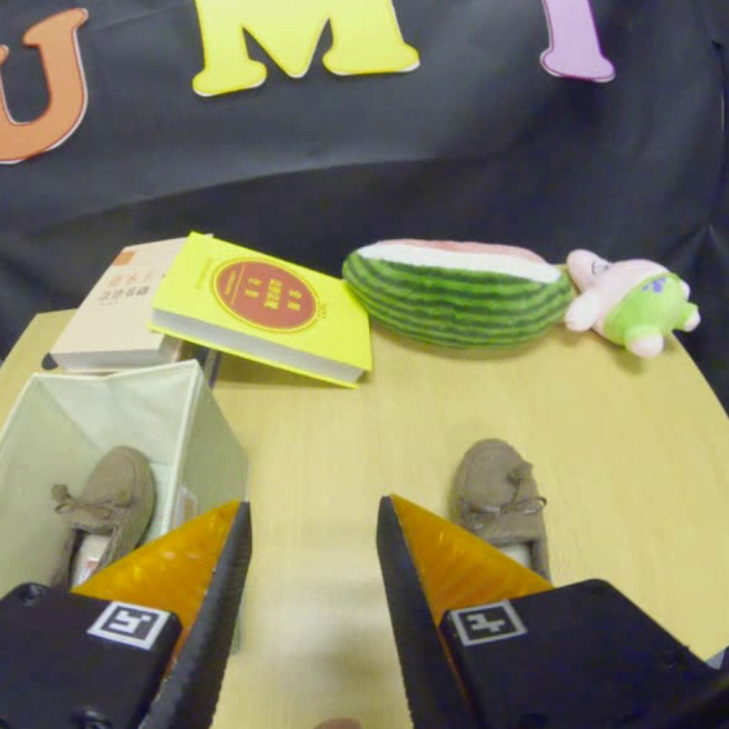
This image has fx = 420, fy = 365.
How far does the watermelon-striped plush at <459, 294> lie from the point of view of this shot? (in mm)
444 millimeters.
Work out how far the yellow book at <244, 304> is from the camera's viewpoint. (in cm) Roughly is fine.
48 centimeters.
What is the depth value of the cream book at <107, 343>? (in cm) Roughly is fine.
45 centimeters.
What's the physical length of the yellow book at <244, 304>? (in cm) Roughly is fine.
26 centimeters.
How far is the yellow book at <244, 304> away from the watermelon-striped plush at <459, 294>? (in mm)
243 millimeters.
